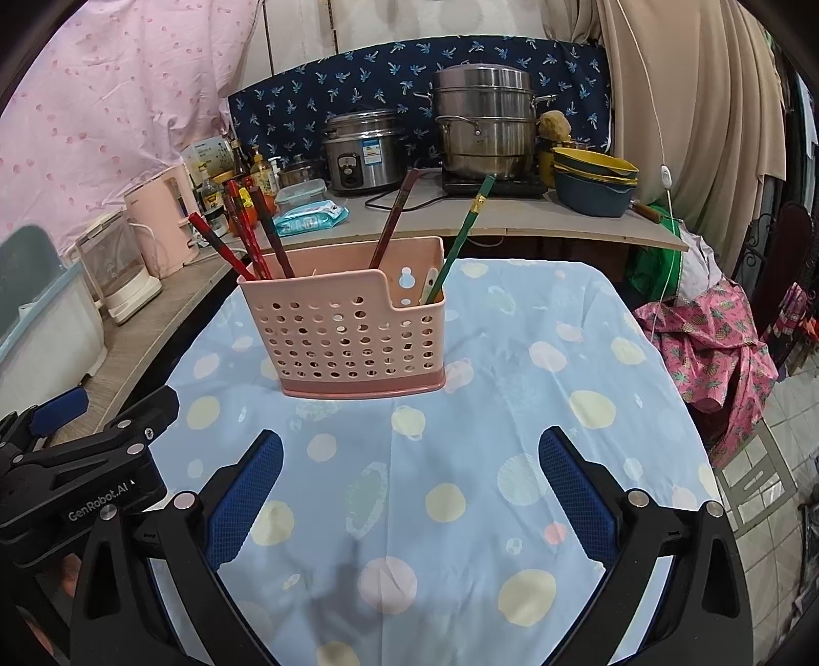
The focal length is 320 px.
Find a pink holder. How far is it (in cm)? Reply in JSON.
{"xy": [342, 329], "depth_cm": 28.1}
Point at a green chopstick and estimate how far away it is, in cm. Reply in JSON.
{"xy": [490, 179], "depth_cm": 25.5}
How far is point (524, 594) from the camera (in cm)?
17.0
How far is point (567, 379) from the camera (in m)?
0.32
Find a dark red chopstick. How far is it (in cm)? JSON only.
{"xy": [194, 218], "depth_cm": 18.6}
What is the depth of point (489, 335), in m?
0.39
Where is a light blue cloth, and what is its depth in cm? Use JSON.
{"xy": [433, 484], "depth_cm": 25.1}
